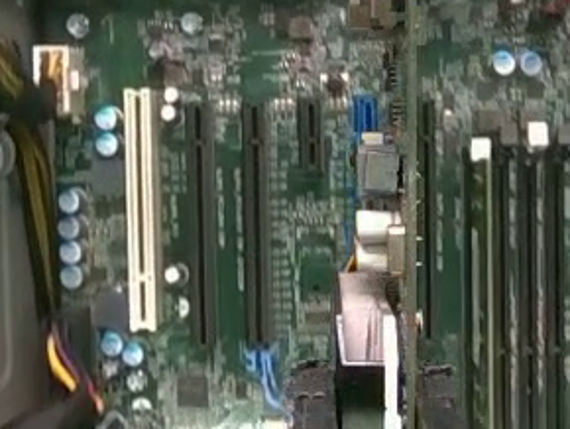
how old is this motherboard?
Can't tell from the photo.
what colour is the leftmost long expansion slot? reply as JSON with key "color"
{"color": "white"}
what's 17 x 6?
102
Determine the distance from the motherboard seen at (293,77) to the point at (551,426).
Looks like 161 mm.
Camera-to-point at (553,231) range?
About 283 mm.
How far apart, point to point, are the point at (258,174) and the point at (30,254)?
Roughly 87 mm.
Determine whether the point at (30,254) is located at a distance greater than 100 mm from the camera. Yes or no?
yes
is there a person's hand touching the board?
No, there's no hand in view.
